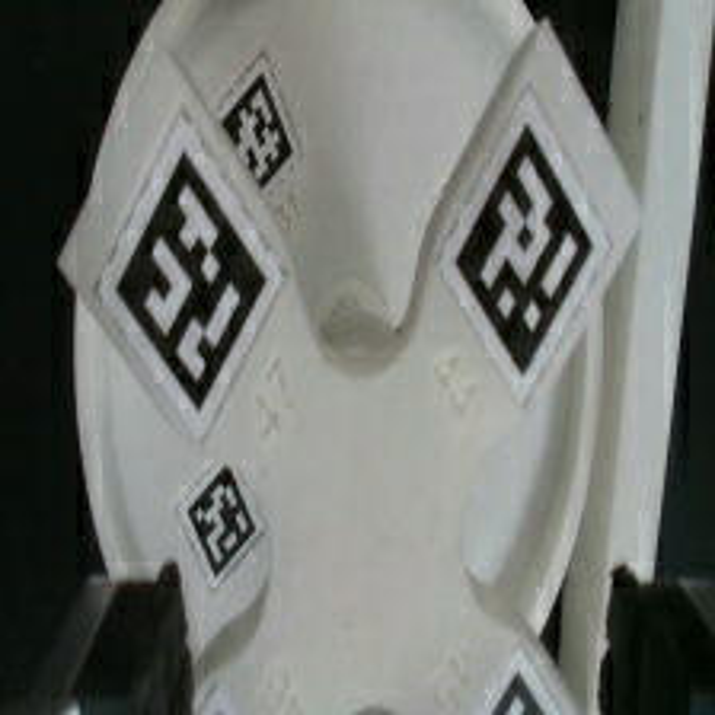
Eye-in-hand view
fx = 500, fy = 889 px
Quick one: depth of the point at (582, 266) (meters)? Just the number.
0.101
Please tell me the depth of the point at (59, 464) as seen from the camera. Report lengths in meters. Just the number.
0.208
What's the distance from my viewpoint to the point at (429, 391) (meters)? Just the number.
0.101
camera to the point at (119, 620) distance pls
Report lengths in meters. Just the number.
0.071
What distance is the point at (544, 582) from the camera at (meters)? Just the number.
0.214
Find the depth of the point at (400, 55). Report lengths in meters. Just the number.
0.198
